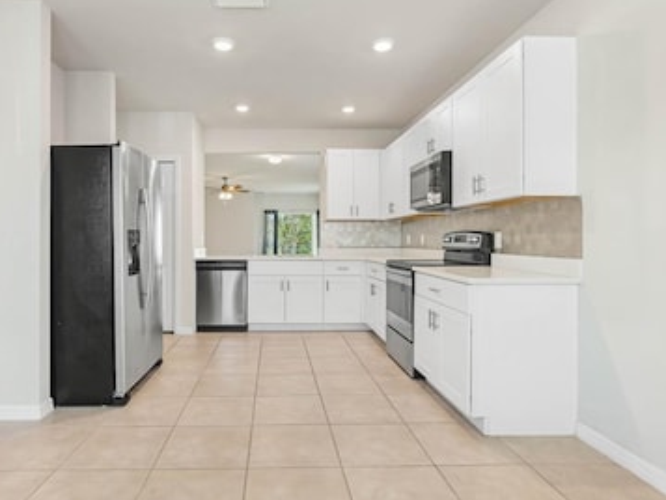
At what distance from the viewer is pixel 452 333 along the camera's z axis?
309cm

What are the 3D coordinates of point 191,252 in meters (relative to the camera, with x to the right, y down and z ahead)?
(-1.66, 0.03, 5.70)

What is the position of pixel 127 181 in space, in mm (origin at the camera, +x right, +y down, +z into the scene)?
(-1371, -450, 3222)

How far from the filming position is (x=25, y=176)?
2.82m

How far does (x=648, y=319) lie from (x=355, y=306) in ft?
12.4

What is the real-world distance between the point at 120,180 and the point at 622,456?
311 cm

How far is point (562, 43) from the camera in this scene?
9.25ft

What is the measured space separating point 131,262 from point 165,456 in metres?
1.38

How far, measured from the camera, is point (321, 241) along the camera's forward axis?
6505mm

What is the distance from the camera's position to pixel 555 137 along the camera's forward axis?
9.29ft

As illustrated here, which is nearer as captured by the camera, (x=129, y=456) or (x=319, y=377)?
(x=129, y=456)

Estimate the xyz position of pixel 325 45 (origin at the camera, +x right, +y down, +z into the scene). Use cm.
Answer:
(-7, -150, 370)

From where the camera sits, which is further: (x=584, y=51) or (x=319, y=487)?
(x=584, y=51)

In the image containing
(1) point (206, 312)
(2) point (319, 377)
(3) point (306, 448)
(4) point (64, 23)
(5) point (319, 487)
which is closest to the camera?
(5) point (319, 487)

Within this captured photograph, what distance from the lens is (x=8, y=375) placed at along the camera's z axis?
285 cm

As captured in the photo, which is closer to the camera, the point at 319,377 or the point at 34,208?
the point at 34,208

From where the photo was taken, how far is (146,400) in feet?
10.8

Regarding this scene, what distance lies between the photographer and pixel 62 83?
4.04 metres

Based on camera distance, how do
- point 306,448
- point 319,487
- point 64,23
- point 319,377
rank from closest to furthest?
point 319,487 → point 306,448 → point 64,23 → point 319,377

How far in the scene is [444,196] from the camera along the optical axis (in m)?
3.85

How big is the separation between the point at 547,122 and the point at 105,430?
2.96 metres

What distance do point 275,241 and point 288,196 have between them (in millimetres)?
1103

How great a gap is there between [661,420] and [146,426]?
2.53 m
